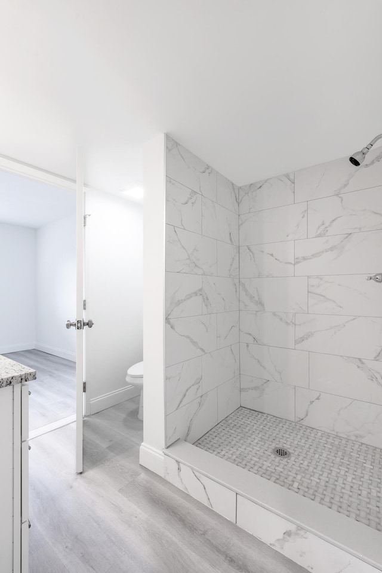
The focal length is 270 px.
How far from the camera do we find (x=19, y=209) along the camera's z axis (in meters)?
4.38

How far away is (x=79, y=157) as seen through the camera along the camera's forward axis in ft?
6.15

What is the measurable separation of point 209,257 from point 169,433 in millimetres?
1362

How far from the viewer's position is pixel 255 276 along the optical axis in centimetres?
265

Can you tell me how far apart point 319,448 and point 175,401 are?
115cm

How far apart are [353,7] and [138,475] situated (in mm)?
2661

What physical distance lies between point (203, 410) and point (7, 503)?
4.88 ft

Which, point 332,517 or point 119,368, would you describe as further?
point 119,368

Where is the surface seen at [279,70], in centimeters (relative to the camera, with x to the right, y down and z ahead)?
(43, -105, 133)

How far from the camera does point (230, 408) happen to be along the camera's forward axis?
2576 millimetres

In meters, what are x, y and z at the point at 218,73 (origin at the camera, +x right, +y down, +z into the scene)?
(0.14, -1.06, 1.35)

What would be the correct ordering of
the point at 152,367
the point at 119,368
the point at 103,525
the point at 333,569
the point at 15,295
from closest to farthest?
the point at 333,569 → the point at 103,525 → the point at 152,367 → the point at 119,368 → the point at 15,295

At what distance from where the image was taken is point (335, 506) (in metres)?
1.48

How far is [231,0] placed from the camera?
1.01 meters

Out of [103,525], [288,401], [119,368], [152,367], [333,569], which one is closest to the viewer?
[333,569]

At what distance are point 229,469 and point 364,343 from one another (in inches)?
53.1

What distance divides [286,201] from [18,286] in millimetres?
5182

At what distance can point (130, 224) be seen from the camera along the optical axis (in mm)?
3141

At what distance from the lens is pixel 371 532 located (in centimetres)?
124

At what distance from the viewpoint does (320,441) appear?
2.13 m

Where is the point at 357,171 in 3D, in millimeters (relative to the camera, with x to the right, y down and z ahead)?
(1286, -886, 2104)

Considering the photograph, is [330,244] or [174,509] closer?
[174,509]
